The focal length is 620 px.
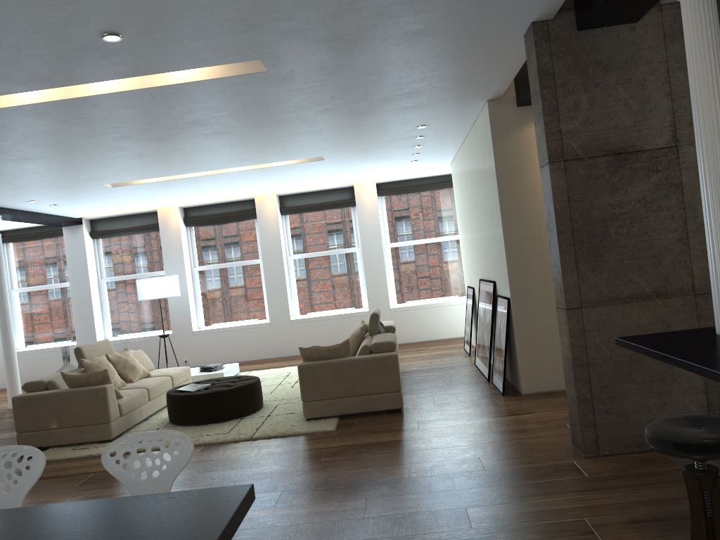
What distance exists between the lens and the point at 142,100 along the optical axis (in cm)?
494

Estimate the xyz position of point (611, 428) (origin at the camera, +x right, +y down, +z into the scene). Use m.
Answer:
(1.71, 1.08, 4.25)

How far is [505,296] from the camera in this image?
6610mm

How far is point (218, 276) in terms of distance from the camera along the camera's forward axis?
38.9ft

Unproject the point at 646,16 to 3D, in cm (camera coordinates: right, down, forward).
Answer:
(193, -171, 421)

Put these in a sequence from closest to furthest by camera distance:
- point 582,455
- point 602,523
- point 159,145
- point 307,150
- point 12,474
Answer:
point 12,474 → point 602,523 → point 582,455 → point 159,145 → point 307,150

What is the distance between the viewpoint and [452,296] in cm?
1159

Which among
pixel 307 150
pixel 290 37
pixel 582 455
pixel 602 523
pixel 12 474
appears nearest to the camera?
pixel 12 474

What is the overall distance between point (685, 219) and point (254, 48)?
311 centimetres

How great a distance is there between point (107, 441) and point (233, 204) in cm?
622

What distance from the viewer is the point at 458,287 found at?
11.6m

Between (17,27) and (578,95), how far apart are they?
3455mm

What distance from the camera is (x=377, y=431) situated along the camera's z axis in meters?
5.58

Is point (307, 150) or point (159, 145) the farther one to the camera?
point (307, 150)

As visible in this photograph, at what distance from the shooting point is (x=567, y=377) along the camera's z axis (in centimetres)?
443

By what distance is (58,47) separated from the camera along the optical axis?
373cm

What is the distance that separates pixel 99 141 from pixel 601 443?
5176mm

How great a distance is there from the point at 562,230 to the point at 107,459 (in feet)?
10.2

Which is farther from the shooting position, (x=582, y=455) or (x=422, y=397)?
(x=422, y=397)

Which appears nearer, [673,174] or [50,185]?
[673,174]

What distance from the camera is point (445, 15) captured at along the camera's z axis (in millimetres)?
3946

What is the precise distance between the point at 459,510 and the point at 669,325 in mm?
1919

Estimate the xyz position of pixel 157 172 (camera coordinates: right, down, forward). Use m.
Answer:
(-2.60, -1.25, 8.01)
